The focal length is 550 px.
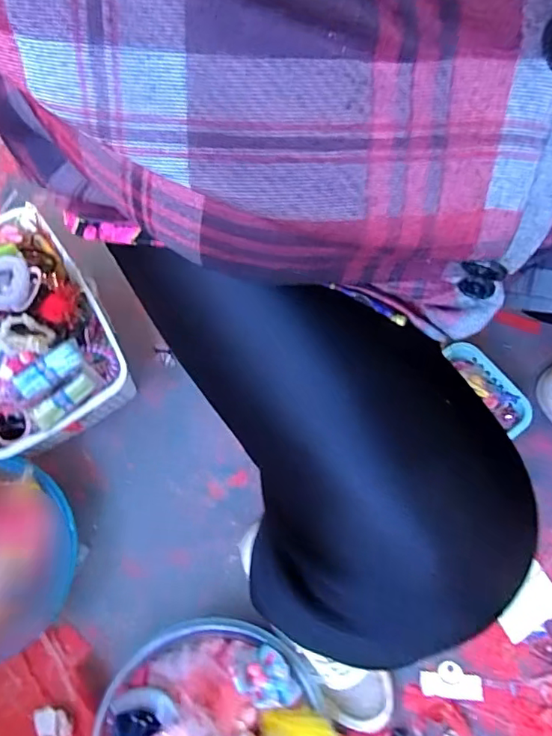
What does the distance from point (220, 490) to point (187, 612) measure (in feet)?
0.479

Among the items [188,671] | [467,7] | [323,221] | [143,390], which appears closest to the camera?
[467,7]

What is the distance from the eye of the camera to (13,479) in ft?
1.991

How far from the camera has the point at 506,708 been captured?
1.952 ft

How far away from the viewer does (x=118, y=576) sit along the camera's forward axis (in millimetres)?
669

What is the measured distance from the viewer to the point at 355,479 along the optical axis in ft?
0.791

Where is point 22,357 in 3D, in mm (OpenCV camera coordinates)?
(-281, -11, 607)

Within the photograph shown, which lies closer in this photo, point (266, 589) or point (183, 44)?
point (183, 44)

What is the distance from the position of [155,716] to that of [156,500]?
0.803 feet

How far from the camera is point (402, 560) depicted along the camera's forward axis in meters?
0.225

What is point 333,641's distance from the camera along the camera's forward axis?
1.118 ft

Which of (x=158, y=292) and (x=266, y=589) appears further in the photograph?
(x=266, y=589)

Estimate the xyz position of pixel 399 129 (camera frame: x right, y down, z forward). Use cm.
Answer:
(3.5, -6.7, 15.3)

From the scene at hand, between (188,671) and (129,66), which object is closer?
(129,66)

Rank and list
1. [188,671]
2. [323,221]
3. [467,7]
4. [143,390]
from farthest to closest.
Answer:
[143,390] → [188,671] → [323,221] → [467,7]

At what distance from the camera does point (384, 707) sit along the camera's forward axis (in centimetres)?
57.1

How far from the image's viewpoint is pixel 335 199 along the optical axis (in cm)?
16.1

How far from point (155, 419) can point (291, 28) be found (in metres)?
0.621

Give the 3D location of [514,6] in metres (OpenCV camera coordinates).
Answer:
(0.058, -0.087, 0.132)

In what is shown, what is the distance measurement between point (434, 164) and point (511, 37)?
3.5 cm

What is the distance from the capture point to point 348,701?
1.901ft

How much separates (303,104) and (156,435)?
2.006 ft

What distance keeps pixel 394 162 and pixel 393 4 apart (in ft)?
0.127
